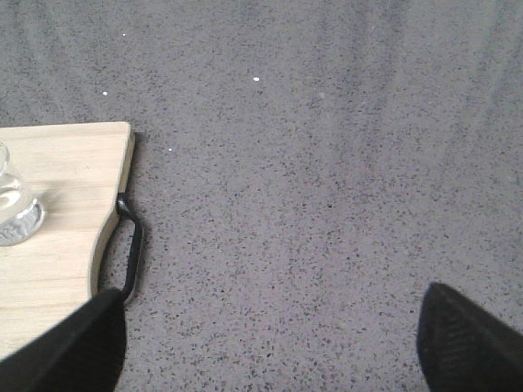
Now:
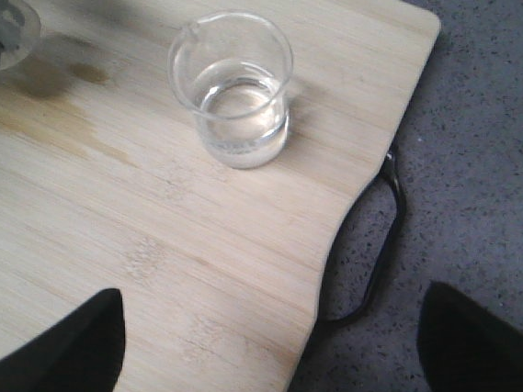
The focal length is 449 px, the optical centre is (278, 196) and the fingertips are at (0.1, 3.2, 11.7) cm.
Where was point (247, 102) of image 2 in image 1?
[5, 202]
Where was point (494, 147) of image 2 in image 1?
[191, 175]
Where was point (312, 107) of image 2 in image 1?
[58, 193]
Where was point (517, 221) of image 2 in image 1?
[217, 205]
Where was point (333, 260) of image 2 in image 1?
[104, 275]
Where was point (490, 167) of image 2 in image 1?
[191, 186]
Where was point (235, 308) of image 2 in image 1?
[30, 324]
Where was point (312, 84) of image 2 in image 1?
[55, 180]
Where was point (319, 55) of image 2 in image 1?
[56, 165]
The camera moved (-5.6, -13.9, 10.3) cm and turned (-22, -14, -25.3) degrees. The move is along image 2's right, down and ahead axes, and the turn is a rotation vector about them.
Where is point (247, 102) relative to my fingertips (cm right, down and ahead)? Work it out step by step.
In image 1: (5, 202)
Lens distortion: small
With the camera's turn undone = (5, 202) rotated by (22, 14, 25.3) degrees = (175, -63)
Disparity in y = -63 - 102 = -165 px
Pixels from centre = -63 - 196 = -259 px
Depth = (focal length * move down - pixels from centre * move ahead) / disparity = (449 * (-13.9) - (-259) * 10.3) / (-165) = (-6241.1 - (-2667.7)) / (-165) = -3573.4 / (-165) = 21.7 cm
Right of the camera = (x - centre x) * depth / focal length = (247 - 278) * 21.7 / 449 = -1.5 cm
Down from the camera = (y - centre y) * depth / focal length = (102 - 196) * 21.7 / 449 = -4.5 cm
Offset = (right, down, depth) - fingertips = (-1.5, -4.5, 21.7) - (0.1, 3.2, 11.7) = (-1.6, -7.7, 10.0) cm
Between the fingers? no
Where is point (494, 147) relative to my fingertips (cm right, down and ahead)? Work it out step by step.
In image 1: (191, 175)
Lens distortion: small
With the camera's turn undone = (191, 175) rotated by (22, 14, 25.3) degrees = (356, -19)
Disparity in y = -19 - 147 = -166 px
Pixels from centre = -19 - 196 = -215 px
Depth = (focal length * move down - pixels from centre * move ahead) / disparity = (449 * (-13.9) - (-215) * 10.3) / (-166) = (-6241.1 - (-2214.5)) / (-166) = -4026.6 / (-166) = 24.3 cm
Right of the camera = (x - centre x) * depth / focal length = (494 - 278) * 24.3 / 449 = 11.7 cm
Down from the camera = (y - centre y) * depth / focal length = (147 - 196) * 24.3 / 449 = -2.7 cm
Offset = (right, down, depth) - fingertips = (11.7, -2.7, 24.3) - (0.1, 3.2, 11.7) = (11.6, -5.9, 12.6) cm
Between the fingers? no
